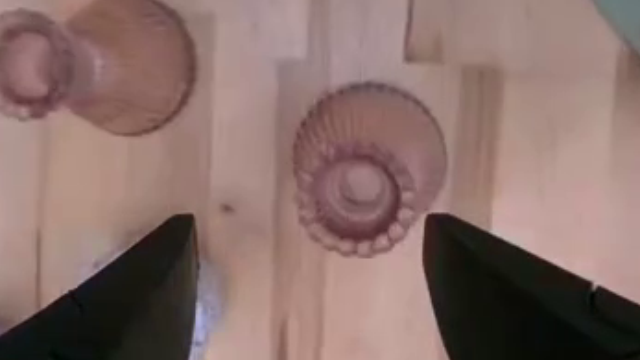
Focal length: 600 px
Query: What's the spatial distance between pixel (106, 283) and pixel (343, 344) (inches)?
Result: 9.5 inches
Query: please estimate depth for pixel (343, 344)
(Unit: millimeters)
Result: 304 millimeters
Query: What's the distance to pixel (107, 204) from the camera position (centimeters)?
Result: 30.7 centimeters
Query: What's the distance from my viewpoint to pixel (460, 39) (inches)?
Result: 10.7 inches
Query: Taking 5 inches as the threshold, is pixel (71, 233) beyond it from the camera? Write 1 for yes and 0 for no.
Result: 1
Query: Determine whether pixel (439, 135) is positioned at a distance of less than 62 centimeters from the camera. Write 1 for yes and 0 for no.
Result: 1
